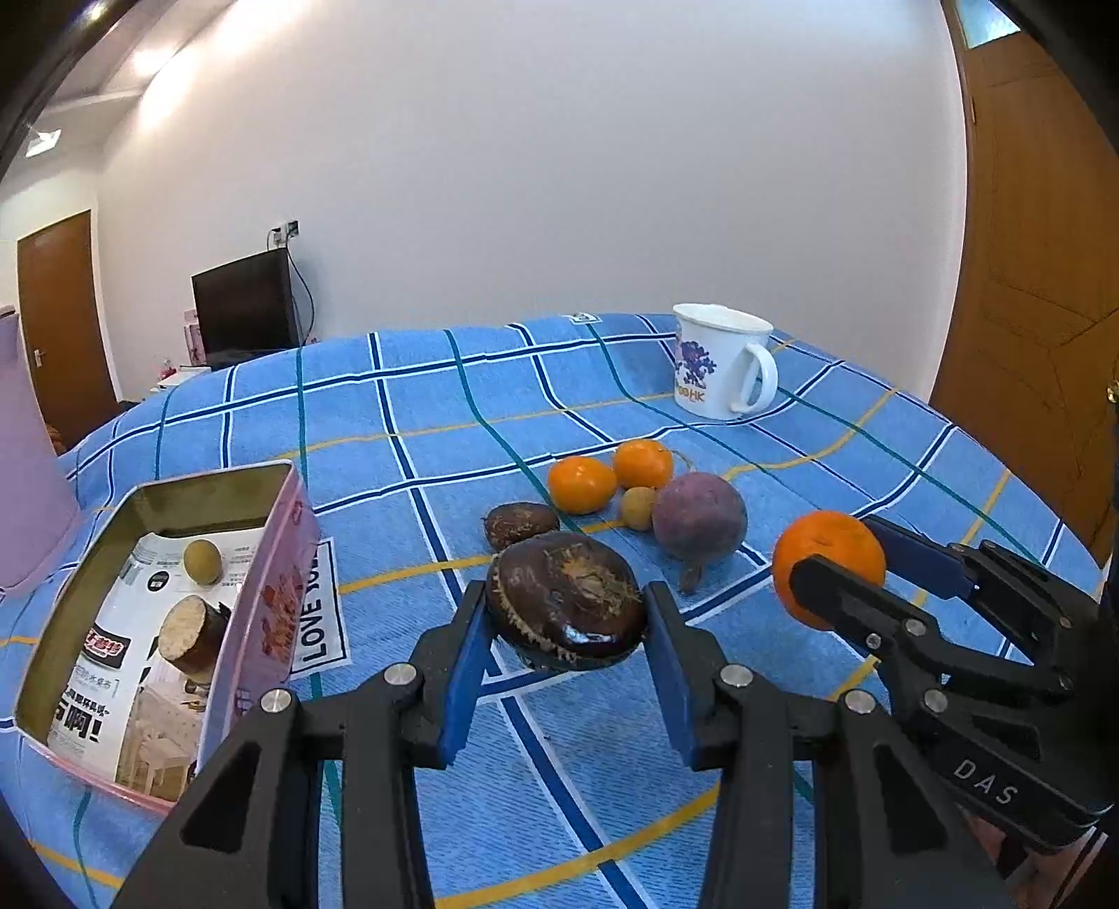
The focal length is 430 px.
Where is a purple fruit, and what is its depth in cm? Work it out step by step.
Location: (697, 512)
Endpoints: (660, 490), (724, 557)
Apparent span = √((724 − 660)² + (557 − 490)²) = 93 px
True span ≈ 4.7 cm
Depth = focal length × true span ÷ apparent span = 430 × 4.7 ÷ 93 = 21.7 cm
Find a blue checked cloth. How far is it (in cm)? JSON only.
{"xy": [405, 471], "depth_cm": 28.4}
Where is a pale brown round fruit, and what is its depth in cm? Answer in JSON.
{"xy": [200, 560], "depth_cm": 17.6}
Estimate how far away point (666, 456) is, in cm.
27.2
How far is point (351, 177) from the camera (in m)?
1.172
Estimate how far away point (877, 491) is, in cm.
29.0
